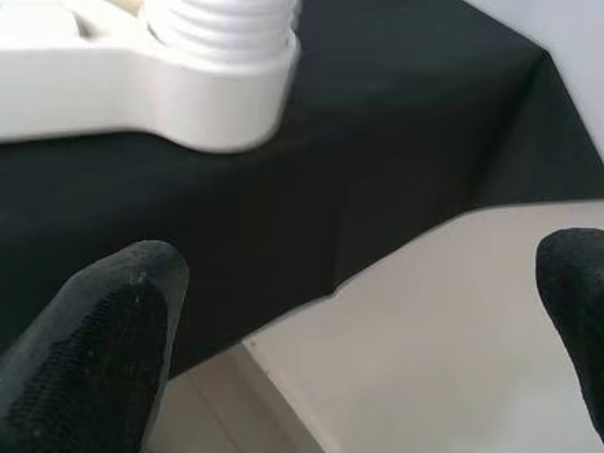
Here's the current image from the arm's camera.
<question>distance from the point at (x=63, y=438) to the point at (x=84, y=342) (centimetres)? Answer in JSON.</question>
<answer>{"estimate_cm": 1.1}</answer>
<question>Check which of the point at (x=63, y=438) and the point at (x=192, y=118) is farther from the camera. Answer in JSON.</question>
<answer>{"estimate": "point at (x=192, y=118)"}</answer>
<question>The point at (x=272, y=446) from the point at (x=264, y=427), distance (centimetres)? Answer in JSON.</question>
<answer>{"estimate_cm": 3.1}</answer>
<question>how far is the point at (x=485, y=136) from the point at (x=536, y=120) in real life
Answer in centimetres. Answer in JSON.</question>
<answer>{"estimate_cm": 4.3}</answer>
<question>How far does the camera sit from the point at (x=84, y=342) (centimetres)? Answer in JSON.</question>
<answer>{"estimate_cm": 7.0}</answer>
<question>From this vantage point, how far off is the point at (x=264, y=427) (centimetres)? Answer in JSON.</question>
<answer>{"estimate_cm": 90.6}</answer>
<question>Is the point at (x=272, y=446) farther from the camera than the point at (x=536, y=120), or is it the other way around? Answer in JSON.</question>
<answer>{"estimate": "point at (x=272, y=446)"}</answer>
